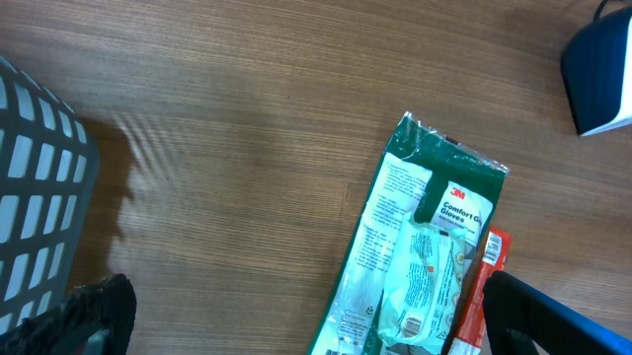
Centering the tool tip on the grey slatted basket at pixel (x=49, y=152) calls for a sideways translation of 17.1 cm left.
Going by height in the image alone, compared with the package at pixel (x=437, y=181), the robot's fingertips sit lower.
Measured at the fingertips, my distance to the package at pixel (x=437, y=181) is 26.4 cm.
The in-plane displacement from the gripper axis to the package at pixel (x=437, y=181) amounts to 12.4 cm right and 7.5 cm down.
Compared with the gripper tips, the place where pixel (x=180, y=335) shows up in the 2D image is lower.
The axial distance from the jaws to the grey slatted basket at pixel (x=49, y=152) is 11.9 cm.
